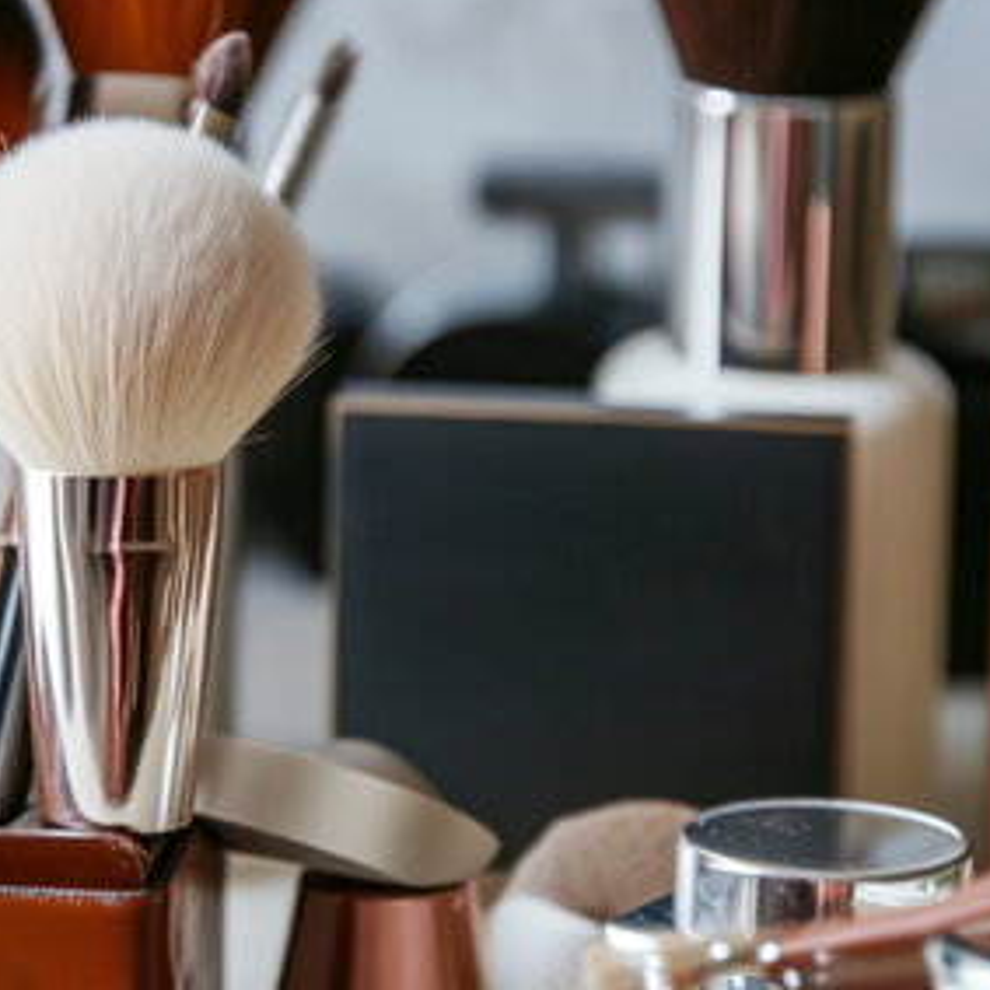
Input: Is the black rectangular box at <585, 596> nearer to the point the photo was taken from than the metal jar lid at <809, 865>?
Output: no
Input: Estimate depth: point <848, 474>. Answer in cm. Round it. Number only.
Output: 65
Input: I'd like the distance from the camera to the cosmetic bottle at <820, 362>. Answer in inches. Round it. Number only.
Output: 26
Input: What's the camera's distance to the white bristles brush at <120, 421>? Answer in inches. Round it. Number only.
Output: 21
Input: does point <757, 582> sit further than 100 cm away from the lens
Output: no
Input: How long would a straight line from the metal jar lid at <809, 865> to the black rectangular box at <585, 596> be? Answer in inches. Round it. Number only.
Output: 5
